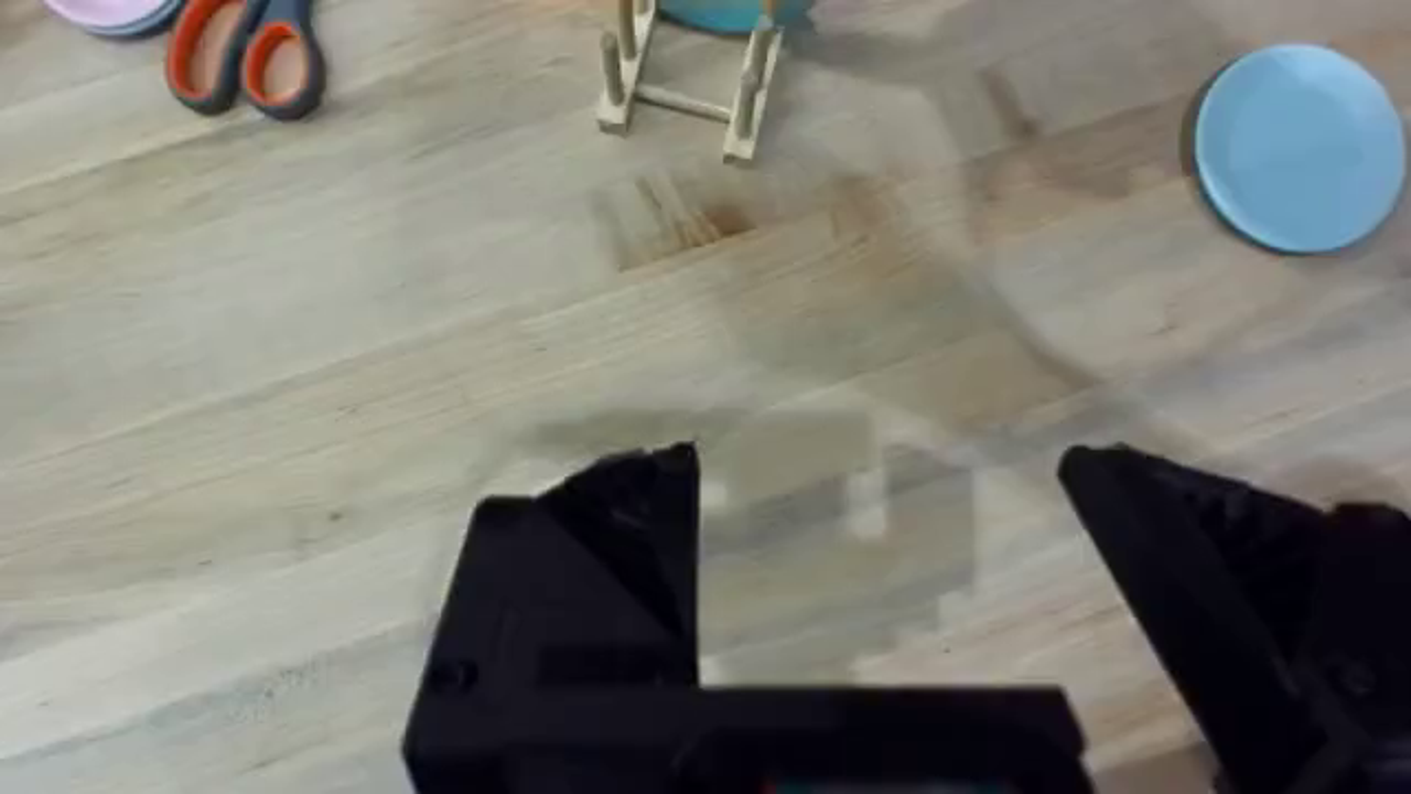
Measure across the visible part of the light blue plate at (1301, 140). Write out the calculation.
Actual size ~ 11.3 cm
Opposite edges: (1300, 45), (1300, 252)
Size in the image = 252 - 45 = 207 px
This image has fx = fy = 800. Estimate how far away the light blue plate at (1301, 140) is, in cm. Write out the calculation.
Depth = focal length * actual size / size in the image = 800 * 11.3 / 207 = 43.7 cm
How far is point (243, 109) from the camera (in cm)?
42.3
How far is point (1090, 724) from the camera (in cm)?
41.4
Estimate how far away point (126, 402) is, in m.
0.411
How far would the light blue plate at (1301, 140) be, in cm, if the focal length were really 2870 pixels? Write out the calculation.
Depth = focal length * actual size / size in the image = 2870 * 11.3 / 207 = 156.7 cm
